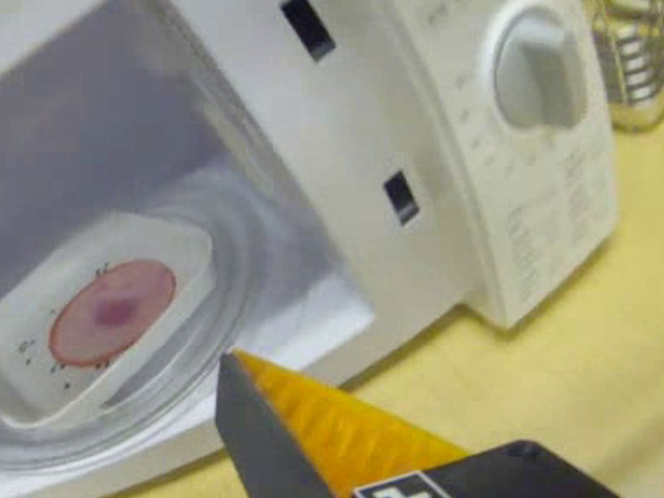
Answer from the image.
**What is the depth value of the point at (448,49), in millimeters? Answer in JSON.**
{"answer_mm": 151}

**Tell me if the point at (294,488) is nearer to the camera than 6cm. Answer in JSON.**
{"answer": false}

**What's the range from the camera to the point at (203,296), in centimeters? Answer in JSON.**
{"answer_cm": 29.1}

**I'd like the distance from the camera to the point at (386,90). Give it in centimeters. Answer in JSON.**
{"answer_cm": 17.3}

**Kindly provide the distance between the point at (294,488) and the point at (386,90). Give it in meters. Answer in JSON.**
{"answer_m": 0.131}

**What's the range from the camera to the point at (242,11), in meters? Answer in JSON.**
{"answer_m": 0.147}

